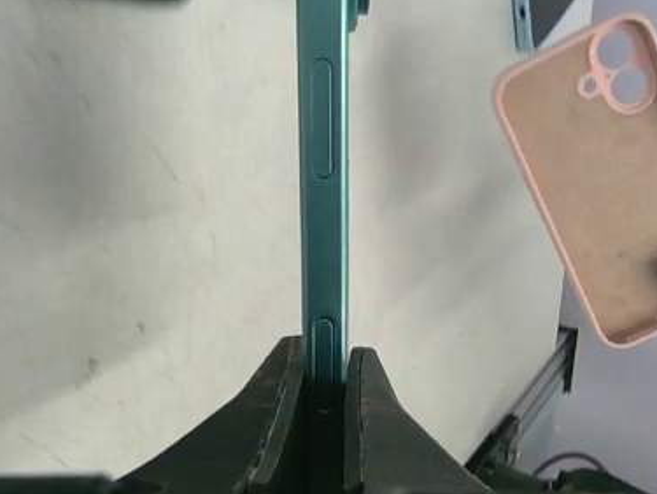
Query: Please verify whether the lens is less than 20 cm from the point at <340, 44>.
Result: yes
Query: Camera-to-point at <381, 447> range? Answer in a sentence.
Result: Measured from the camera, the point at <381, 447> is 8.8 cm away.
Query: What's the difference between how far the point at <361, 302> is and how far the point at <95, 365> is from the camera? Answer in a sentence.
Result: The additional distance from the camera to the point at <361, 302>, beyond the point at <95, 365>, is 15.4 cm.
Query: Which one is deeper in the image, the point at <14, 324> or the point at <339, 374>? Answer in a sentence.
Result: Given the point at <339, 374> and the point at <14, 324>, the farther one from the lens is the point at <14, 324>.
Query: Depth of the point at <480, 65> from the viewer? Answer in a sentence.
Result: The distance from the camera to the point at <480, 65> is 48.8 cm.
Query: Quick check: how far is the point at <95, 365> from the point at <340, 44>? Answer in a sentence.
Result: From the point at <95, 365> to the point at <340, 44> it is 18.2 cm.
